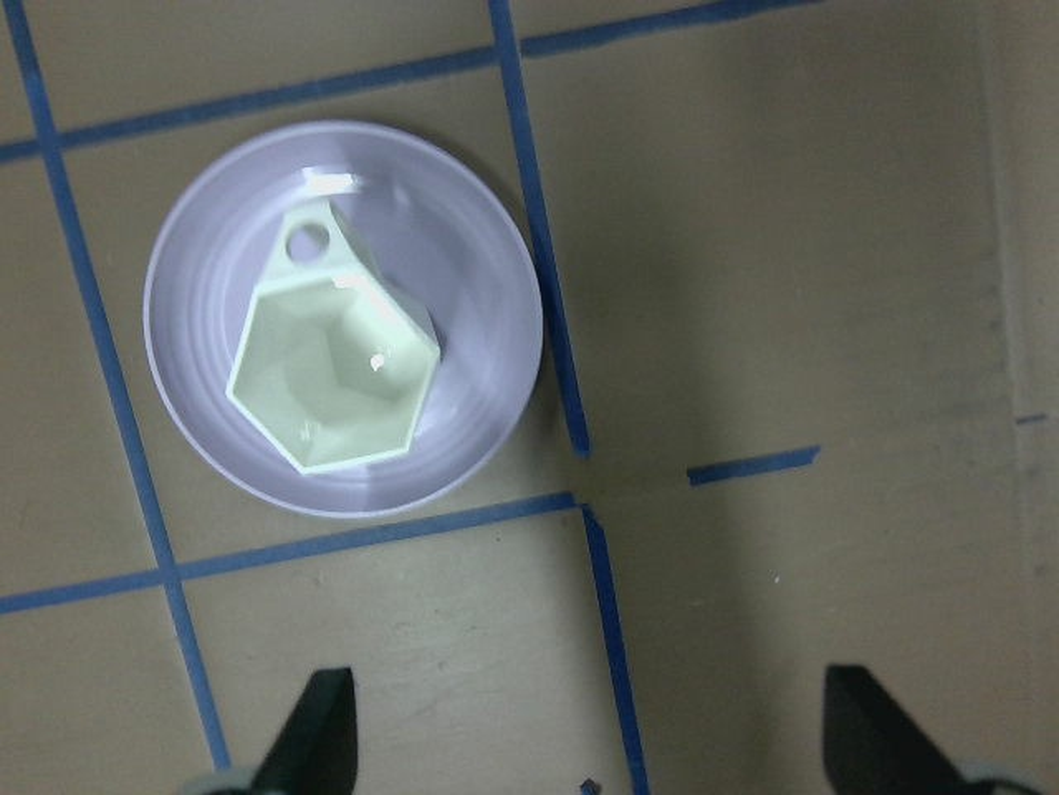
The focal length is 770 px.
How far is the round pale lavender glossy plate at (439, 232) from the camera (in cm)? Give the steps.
True span ≈ 19.9 cm
Edge pixels: (144, 318), (540, 318)
Span in the image = 540 - 144 = 396 px
Distance from the camera = focal length * true span / span in the image = 770 * 19.9 / 396 = 38.7 cm
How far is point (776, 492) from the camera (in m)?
0.427
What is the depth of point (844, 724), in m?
0.136
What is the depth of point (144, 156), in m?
0.394
